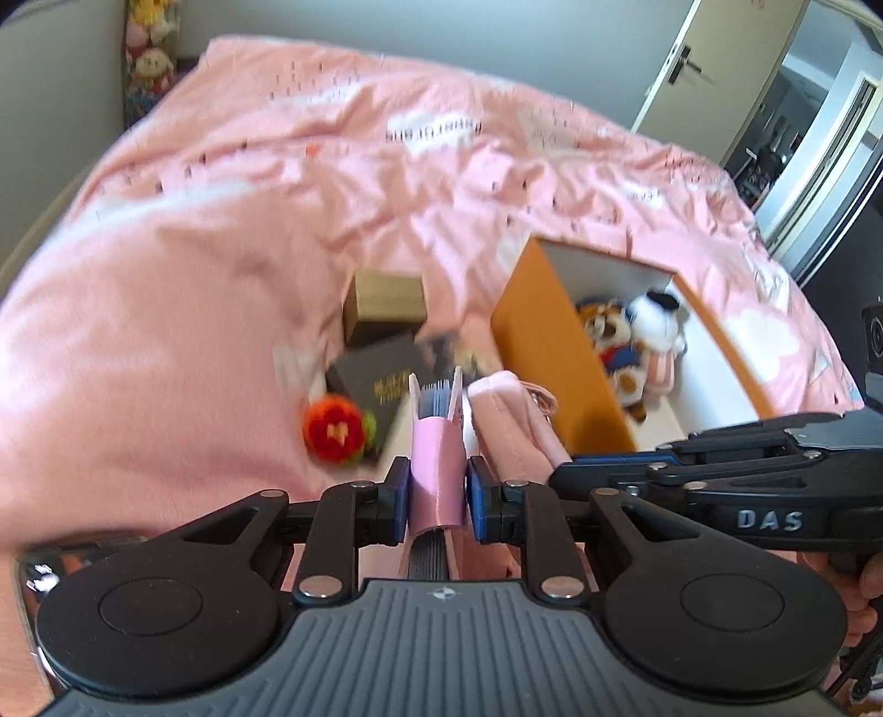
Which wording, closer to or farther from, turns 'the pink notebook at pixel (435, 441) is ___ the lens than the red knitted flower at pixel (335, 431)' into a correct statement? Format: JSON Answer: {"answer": "closer to"}
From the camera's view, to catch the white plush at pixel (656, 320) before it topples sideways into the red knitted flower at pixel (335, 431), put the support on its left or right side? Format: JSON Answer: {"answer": "left"}
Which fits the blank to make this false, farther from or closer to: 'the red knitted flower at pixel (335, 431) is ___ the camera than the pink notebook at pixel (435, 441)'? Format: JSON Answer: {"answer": "closer to"}
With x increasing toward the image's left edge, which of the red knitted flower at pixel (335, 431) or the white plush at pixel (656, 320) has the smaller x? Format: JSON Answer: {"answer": "the white plush"}
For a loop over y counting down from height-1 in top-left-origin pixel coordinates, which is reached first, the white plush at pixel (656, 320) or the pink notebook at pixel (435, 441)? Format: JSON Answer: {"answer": "the pink notebook"}
